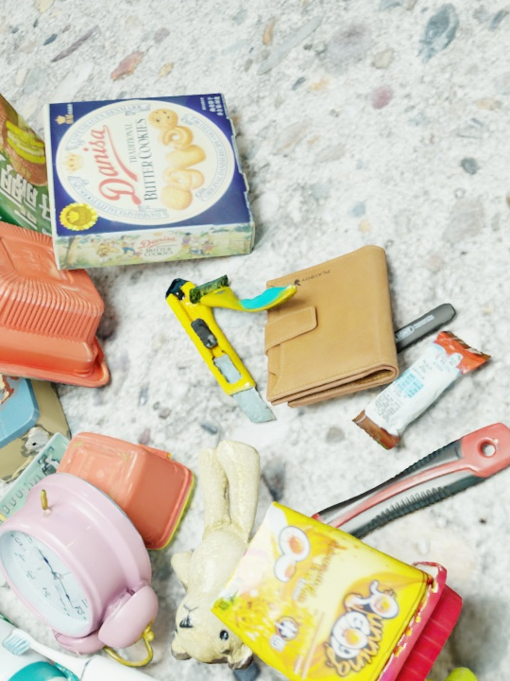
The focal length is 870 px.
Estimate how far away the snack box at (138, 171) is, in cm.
82.1
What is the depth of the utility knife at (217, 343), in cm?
75.7
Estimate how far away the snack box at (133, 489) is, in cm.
69.6
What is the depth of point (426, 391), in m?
0.630
